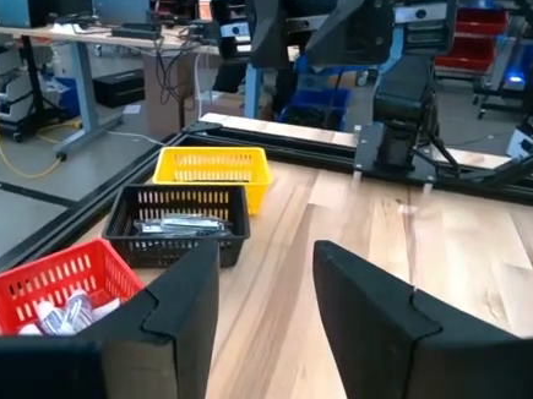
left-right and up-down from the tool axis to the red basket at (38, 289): left 0.194m / down 0.158m
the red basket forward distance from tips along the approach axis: 0.221m
